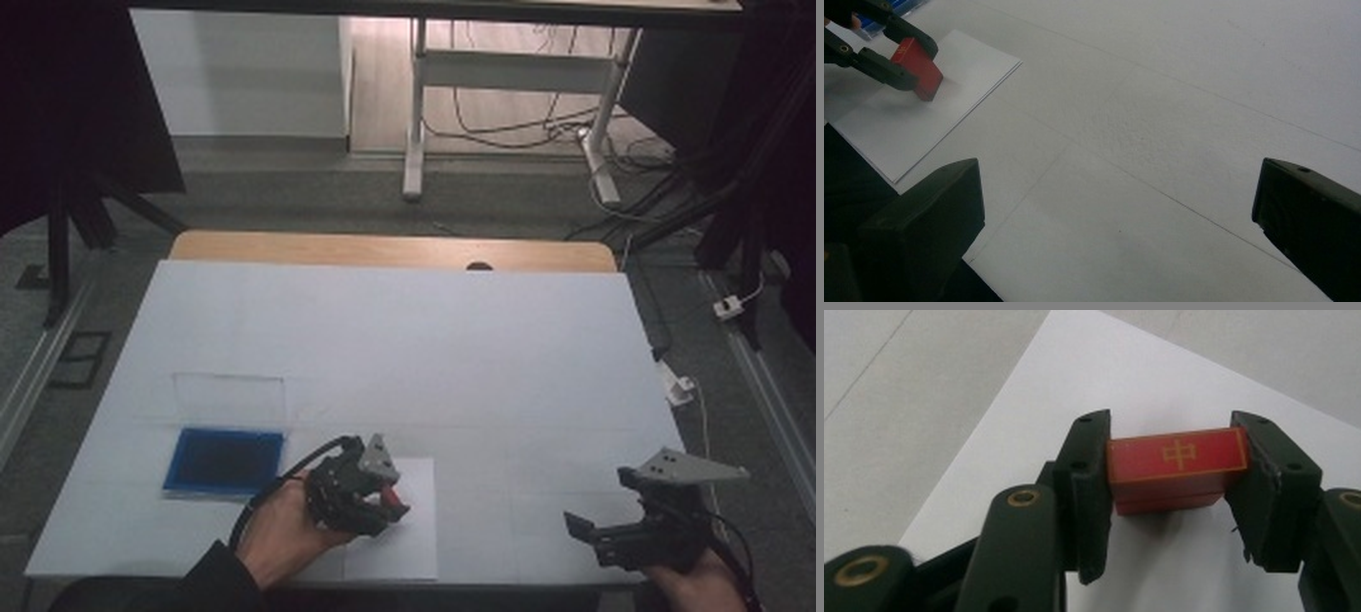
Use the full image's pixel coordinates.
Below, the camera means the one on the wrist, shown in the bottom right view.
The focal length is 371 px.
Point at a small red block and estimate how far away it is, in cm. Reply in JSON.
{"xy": [1176, 472], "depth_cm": 9.1}
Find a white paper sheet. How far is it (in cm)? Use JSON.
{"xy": [1159, 605], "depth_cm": 11.8}
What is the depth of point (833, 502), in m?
0.122
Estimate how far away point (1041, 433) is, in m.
0.131
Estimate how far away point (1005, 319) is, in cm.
14.2
